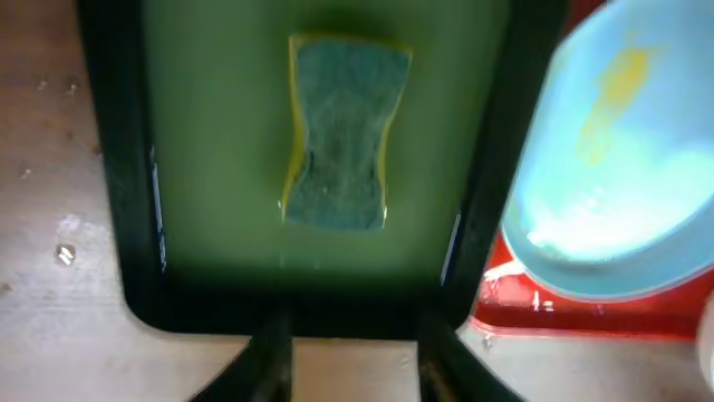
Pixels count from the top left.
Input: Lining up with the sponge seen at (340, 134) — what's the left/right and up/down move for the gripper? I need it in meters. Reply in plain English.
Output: Pointing the fingers straight at the sponge seen at (340, 134) calls for a shift of 0.007 m to the left and 0.025 m up.
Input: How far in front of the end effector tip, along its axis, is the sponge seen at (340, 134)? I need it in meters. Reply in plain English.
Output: Along where the gripper points, the separation between its tips and the sponge seen at (340, 134) is 0.096 m.
